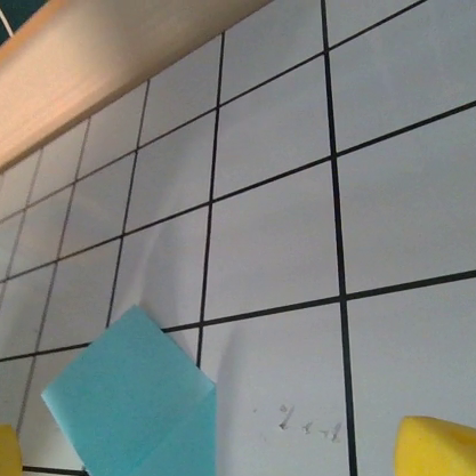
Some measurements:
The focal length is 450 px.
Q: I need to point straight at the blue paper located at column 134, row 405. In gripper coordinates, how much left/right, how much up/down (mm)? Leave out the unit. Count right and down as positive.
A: -44, 145
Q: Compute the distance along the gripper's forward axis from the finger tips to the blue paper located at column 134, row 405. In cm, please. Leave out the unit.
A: 17.1
